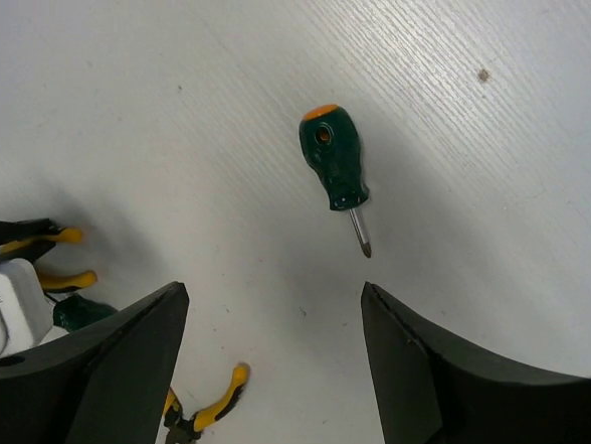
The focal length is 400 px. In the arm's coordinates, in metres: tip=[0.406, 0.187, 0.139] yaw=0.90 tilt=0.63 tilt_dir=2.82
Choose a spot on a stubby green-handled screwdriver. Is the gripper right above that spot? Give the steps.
Stubby green-handled screwdriver: pixel (329, 138)
Where the gripper would land: (326, 220)
Offset right in the image ≈ 0.005 m
Offset up in the image ≈ 0.054 m
Image right, in the arm's axes = (cos(yaw), sin(yaw)) = (cos(0.90), sin(0.90)) = (0.622, 0.783)
Image up, in the arm's axes = (-sin(yaw), cos(yaw)) = (-0.783, 0.622)
Move = offset right * image right + offset up * image up = 0.005 * (0.622, 0.783) + 0.054 * (-0.783, 0.622) = (-0.039, 0.038) m
New position = tip + move = (0.406, 0.187) + (-0.039, 0.038) = (0.367, 0.225) m
Distance to move = sqrt((-0.039)^2 + 0.038^2) = 0.054 m
Lined up (within 0.02 m)? 0.054 >= 0.02, so no
